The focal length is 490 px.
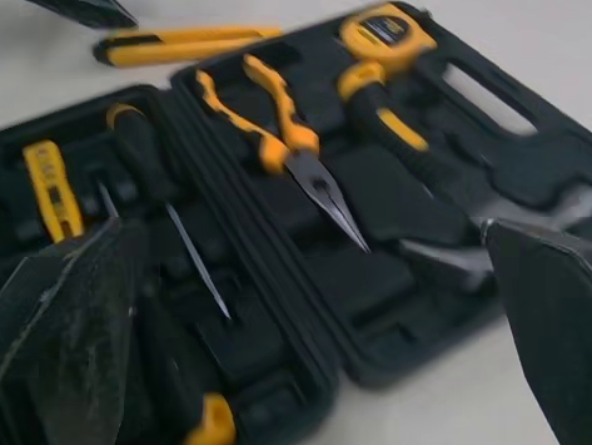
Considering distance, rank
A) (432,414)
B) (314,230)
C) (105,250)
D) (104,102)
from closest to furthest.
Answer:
(105,250) < (432,414) < (314,230) < (104,102)

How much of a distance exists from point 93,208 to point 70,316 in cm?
20.4

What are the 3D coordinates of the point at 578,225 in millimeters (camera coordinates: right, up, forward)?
(134, -1, 237)

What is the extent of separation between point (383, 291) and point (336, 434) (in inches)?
2.44

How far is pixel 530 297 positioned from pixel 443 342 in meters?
0.125

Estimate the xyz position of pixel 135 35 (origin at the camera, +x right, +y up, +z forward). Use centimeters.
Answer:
(-12.0, 14.0, 35.7)

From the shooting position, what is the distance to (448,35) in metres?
0.327

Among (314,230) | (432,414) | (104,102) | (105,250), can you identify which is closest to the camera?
(105,250)

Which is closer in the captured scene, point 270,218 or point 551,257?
point 551,257

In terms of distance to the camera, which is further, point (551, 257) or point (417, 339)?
point (417, 339)

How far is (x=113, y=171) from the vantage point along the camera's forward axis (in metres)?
0.267

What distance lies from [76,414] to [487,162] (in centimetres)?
24.6

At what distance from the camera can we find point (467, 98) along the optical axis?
0.957 feet

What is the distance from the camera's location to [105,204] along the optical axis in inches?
9.98

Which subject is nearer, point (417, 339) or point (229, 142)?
point (417, 339)

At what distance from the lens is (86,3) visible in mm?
309

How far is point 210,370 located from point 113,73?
0.244 m

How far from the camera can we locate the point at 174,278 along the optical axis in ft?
0.741

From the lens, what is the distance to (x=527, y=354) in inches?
3.39

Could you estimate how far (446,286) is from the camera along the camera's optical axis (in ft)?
0.737

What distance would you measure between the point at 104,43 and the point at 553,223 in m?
0.314

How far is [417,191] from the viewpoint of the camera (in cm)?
25.2

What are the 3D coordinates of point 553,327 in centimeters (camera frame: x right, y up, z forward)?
(3.9, -1.6, 7.7)
